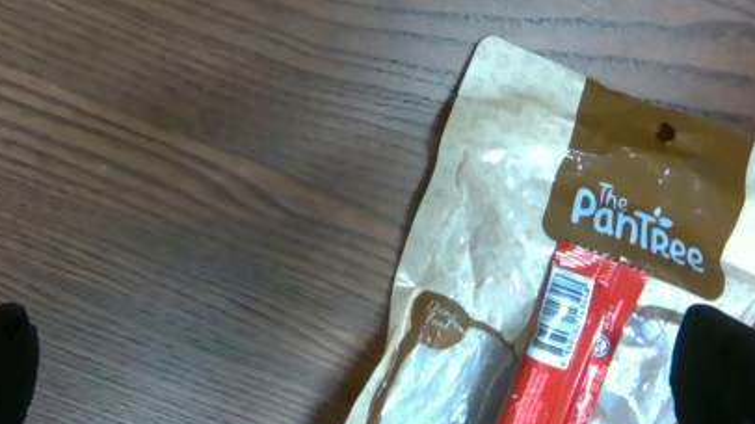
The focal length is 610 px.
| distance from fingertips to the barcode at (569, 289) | 5.6 inches. |
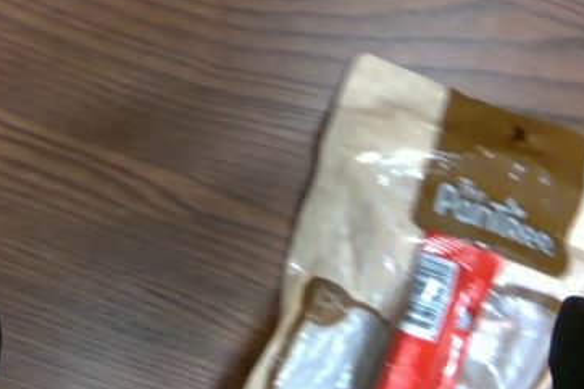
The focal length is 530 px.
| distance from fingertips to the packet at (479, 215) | 5.8 inches. |
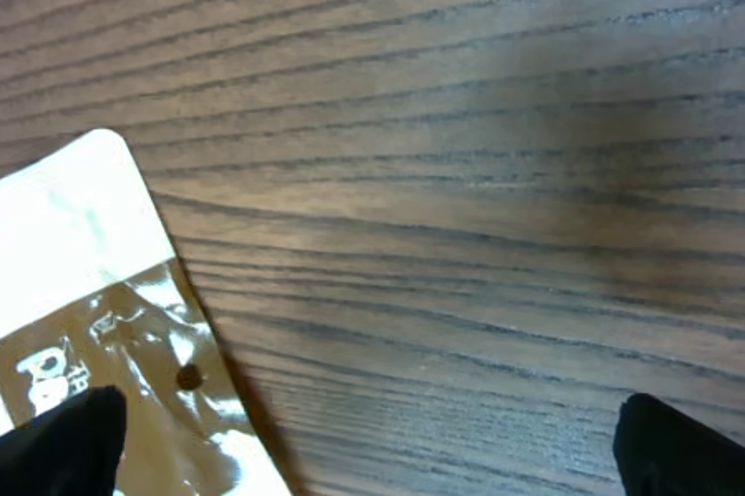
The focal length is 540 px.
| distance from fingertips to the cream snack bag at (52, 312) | 5.0 inches. |
